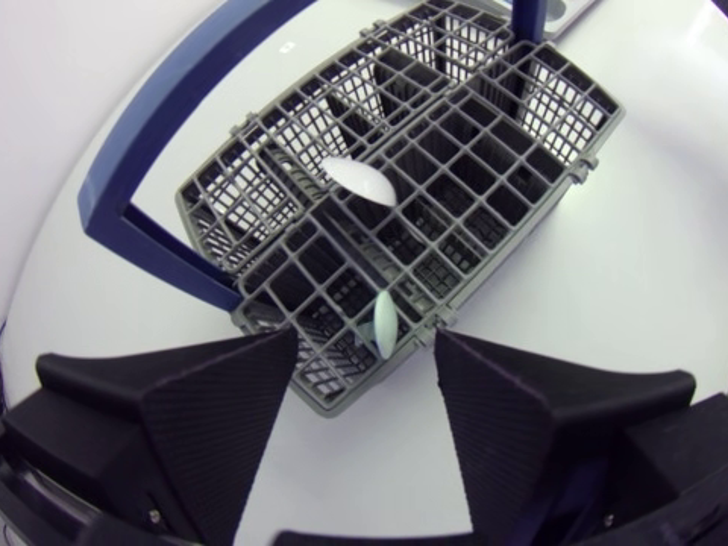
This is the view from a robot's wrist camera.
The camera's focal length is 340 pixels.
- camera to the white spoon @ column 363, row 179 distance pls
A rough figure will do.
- Roughly 114 mm.
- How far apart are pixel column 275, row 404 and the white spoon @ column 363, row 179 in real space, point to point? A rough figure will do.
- Roughly 78 mm.
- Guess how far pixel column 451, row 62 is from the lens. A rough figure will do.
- Roughly 159 mm.
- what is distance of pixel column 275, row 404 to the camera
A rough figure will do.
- Roughly 97 mm.
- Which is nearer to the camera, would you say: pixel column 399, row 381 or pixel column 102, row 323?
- Pixel column 399, row 381.
